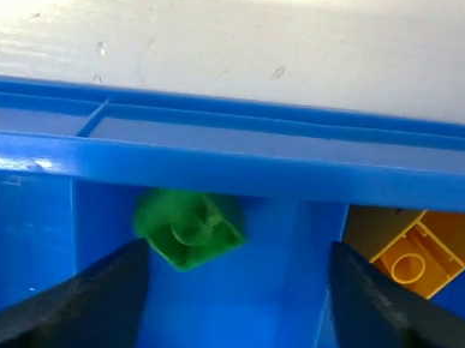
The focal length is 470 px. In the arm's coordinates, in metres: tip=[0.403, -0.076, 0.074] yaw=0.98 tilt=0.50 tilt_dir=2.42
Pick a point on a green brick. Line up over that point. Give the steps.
Green brick: at (188, 229)
Where the gripper would land: (234, 211)
Offset right in the picture ≈ -0.017 m
Offset up in the picture ≈ -0.005 m
Picture right, in the arm's axes = (cos(yaw), sin(yaw)) = (cos(0.98), sin(0.98)) = (0.557, 0.830)
Picture up, in the arm's axes = (-sin(yaw), cos(yaw)) = (-0.830, 0.557)
Move = offset right × picture right + offset up × picture up = -0.017 × (0.557, 0.830) + (-0.005) × (-0.830, 0.557) = (-0.005, -0.017) m
Target = tip + move = (0.403, -0.076) + (-0.005, -0.017) = (0.398, -0.093) m
Length of the move = √((-0.005)² + (-0.017)²) = 0.018 m
Already lined up (within 0.02 m)? 0.018 < 0.02, so yes
